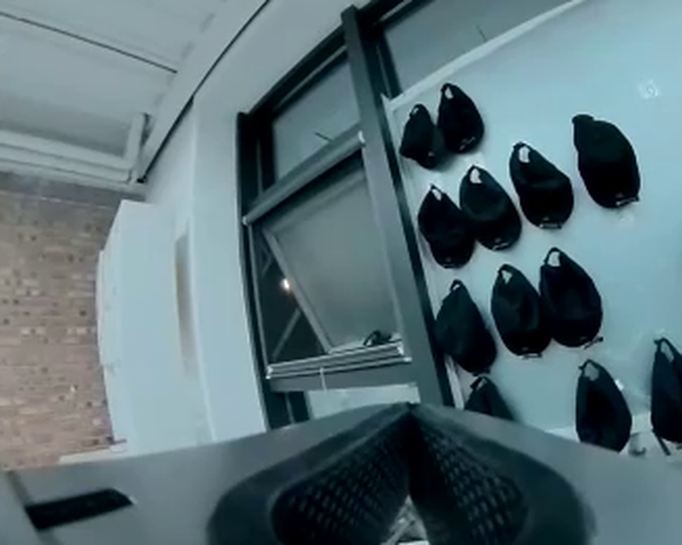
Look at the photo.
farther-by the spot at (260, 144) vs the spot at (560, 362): 1.2 m
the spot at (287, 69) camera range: 1.6 m
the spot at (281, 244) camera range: 1.7 m
